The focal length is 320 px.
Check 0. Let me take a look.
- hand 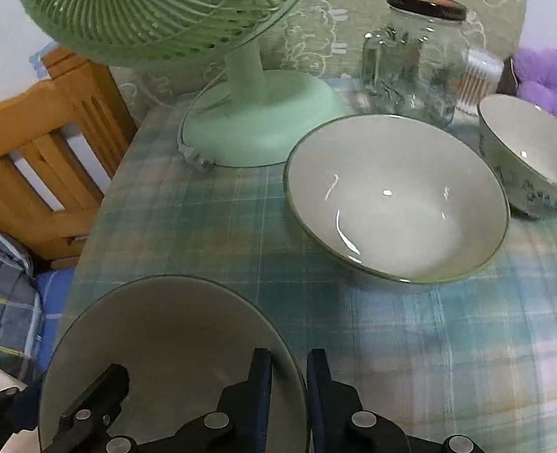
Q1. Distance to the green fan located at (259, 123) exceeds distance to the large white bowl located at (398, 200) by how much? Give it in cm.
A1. 8.7

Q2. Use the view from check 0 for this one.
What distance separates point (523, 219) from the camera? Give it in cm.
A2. 21.5

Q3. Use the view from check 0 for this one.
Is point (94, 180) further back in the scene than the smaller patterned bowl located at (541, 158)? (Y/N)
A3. Y

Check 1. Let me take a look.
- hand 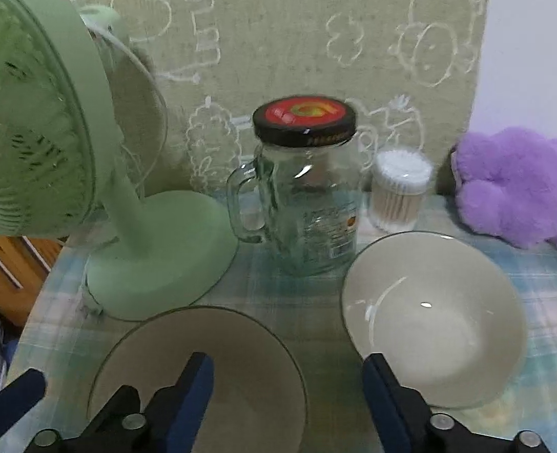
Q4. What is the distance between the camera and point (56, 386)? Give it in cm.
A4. 20.6

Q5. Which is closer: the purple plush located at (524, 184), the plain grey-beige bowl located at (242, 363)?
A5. plain grey-beige bowl

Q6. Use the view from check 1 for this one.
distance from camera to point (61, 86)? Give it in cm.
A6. 9.9

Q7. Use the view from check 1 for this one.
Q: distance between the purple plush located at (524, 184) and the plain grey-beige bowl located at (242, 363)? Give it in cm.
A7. 31.7

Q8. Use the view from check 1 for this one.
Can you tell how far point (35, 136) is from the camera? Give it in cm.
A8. 10.6

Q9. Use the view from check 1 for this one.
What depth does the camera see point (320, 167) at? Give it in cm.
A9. 20.6

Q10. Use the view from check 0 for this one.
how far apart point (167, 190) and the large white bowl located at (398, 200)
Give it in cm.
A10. 19.4

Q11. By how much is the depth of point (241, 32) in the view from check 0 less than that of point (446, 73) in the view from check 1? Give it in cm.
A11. 9.3

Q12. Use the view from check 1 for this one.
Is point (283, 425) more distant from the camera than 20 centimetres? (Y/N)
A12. N

